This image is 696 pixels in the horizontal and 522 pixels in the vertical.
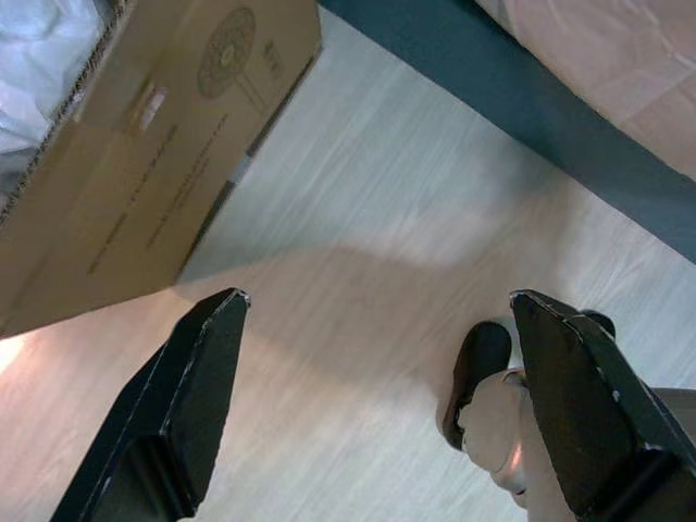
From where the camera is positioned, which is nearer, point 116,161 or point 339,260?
point 116,161

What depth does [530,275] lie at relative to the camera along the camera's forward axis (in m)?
0.601

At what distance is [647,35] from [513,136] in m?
0.292

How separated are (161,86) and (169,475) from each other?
27.7 cm

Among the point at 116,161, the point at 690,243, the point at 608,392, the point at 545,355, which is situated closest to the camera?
the point at 608,392

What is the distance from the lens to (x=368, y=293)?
1.997 feet

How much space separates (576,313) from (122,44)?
244mm

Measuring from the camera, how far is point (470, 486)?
0.612m

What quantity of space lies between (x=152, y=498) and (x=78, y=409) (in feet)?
2.221

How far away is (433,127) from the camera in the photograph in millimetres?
603

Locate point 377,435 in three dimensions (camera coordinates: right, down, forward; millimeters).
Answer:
(40, 251, 611)

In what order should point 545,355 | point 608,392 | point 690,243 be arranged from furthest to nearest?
point 690,243, point 545,355, point 608,392

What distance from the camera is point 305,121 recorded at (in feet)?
1.986

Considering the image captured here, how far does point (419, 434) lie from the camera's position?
2.003 feet

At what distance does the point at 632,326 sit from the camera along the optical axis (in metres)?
0.608

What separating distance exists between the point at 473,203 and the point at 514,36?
25.7cm

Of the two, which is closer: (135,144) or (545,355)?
(545,355)

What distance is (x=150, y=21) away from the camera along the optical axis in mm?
238

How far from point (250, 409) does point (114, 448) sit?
58.9 cm

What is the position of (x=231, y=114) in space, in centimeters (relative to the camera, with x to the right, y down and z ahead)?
(-11.6, -13.9, 43.3)

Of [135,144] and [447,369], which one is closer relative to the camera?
[135,144]

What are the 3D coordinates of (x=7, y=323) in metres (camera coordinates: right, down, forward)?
(-0.213, 0.042, 0.271)

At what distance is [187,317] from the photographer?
0.088 m
